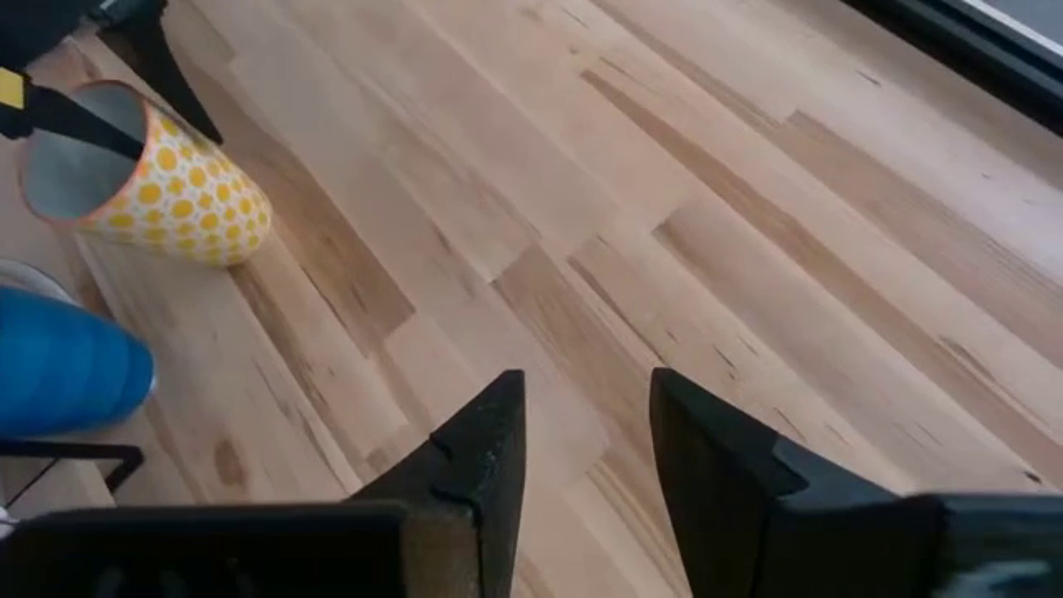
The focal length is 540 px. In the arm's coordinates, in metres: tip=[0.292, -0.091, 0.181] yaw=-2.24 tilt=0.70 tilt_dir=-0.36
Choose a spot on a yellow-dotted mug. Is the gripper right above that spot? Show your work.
Yellow-dotted mug: pixel (175, 205)
Where the gripper would land: (652, 440)
Error right in the picture ≈ -0.249 m
Error up in the picture ≈ 0.124 m
Picture right, in the arm's axes = (cos(yaw), sin(yaw)) = (cos(-2.24), sin(-2.24)) = (-0.620, -0.784)
Picture up, in the arm's axes = (-sin(yaw), cos(yaw)) = (0.784, -0.620)
Move = error right * picture right + error up * picture up = -0.249 * (-0.620, -0.784) + 0.124 * (0.784, -0.620) = (0.252, 0.118) m
New position = tip + move = (0.292, -0.091) + (0.252, 0.118) = (0.544, 0.027) m
Distance to move = sqrt(0.252^2 + 0.118^2) = 0.278 m
Lined up (within 0.02 m)? 0.278 >= 0.02, so no
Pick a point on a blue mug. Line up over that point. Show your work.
Blue mug: pixel (75, 362)
Where the gripper would land: (652, 440)
Error right in the picture ≈ -0.316 m
Error up in the picture ≈ 0.042 m
Picture right, in the arm's axes = (cos(yaw), sin(yaw)) = (cos(-2.24), sin(-2.24)) = (-0.620, -0.784)
Picture up, in the arm's axes = (-sin(yaw), cos(yaw)) = (0.784, -0.620)
Move = error right * picture right + error up * picture up = -0.316 * (-0.620, -0.784) + 0.042 * (0.784, -0.620) = (0.229, 0.222) m
New position = tip + move = (0.292, -0.091) + (0.229, 0.222) = (0.521, 0.131) m
Distance to move = sqrt(0.229^2 + 0.222^2) = 0.319 m
Lined up to begin with (within 0.02 m)? 0.319 >= 0.02, so no
